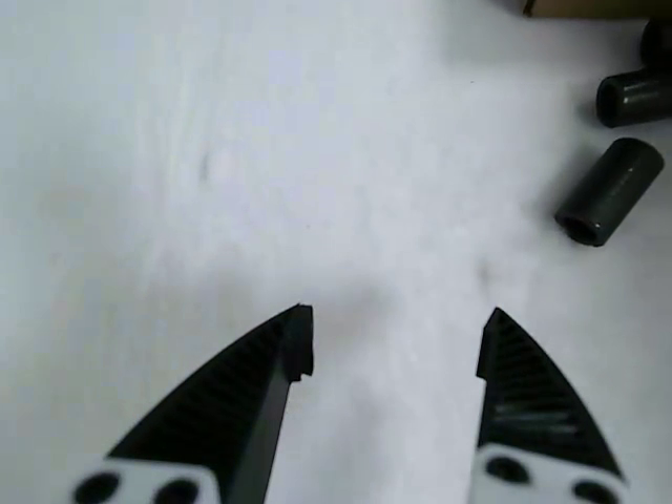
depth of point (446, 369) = 15 centimeters.
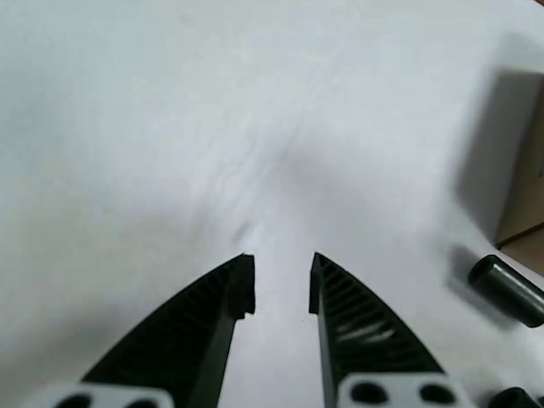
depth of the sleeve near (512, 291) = 18 centimeters.
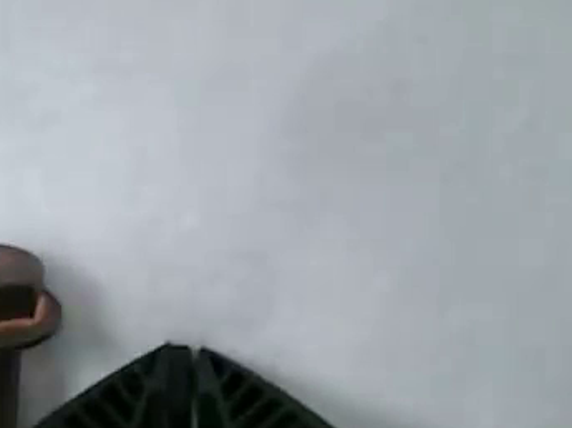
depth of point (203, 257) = 13 centimeters.
